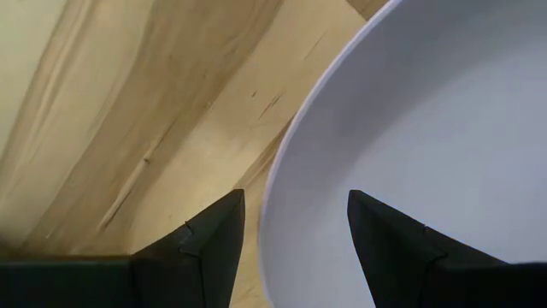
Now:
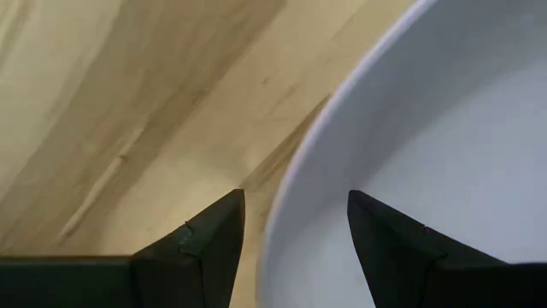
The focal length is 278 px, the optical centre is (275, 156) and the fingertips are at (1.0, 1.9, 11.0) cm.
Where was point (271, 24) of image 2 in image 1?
[257, 47]
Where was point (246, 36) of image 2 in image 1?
[238, 59]
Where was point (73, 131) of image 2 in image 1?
[109, 139]
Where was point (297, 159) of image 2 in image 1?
[280, 153]
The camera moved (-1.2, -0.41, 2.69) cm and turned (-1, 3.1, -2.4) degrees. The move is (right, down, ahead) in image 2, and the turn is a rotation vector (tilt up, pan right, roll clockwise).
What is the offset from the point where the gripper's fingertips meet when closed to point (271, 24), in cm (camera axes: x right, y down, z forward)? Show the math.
In image 1: (257, 47)
Lens distortion: small
Corrected for the turn = (257, 47) rotated by (1, -3.1, 2.4) degrees = (246, 40)
Parallax in x = 246 − 271 = -25 px
Pixels from centre = 246 − 275 = -29 px
Depth = (focal length × move right − pixels from centre × move ahead) / parallax = (278 × (-1.2) − (-29) × 2.69) / (-25) = (-333.6 − (-78.01)) / (-25) = -255.59 / (-25) = 10.2 cm
Right of the camera = (x − centre x) × depth / focal length = (271 − 275) × 10.2 / 278 = -0.1 cm
Down from the camera = (y − centre y) × depth / focal length = (24 − 156) × 10.2 / 278 = -4.8 cm
Offset = (right, down, depth) − fingertips = (-0.1, -4.8, 10.2) − (1.0, 1.9, 11.0) = (-1.1, -6.7, -0.8) cm
Would closing now pinch that exact spot? no
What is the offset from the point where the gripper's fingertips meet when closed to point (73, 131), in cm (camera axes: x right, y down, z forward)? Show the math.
In image 1: (109, 139)
Lens distortion: small
Corrected for the turn = (109, 139) rotated by (1, -3.1, 2.4) degrees = (89, 126)
Parallax in x = 89 − 73 = 16 px
Pixels from centre = 89 − 275 = -186 px
Depth = (focal length × move right − pixels from centre × move ahead) / parallax = (278 × (-1.2) − (-186) × 2.69) / 16 = (-333.6 − (-500.34)) / 16 = 166.74 / 16 = 10.4 cm
Right of the camera ≈ -7.7 cm
Down from the camera ≈ -1.0 cm
Offset = (right, down, depth) − fingertips = (-7.7, -1.0, 10.4) − (1.0, 1.9, 11.0) = (-8.7, -2.9, -0.6) cm
Would closing now pinch that exact spot? no
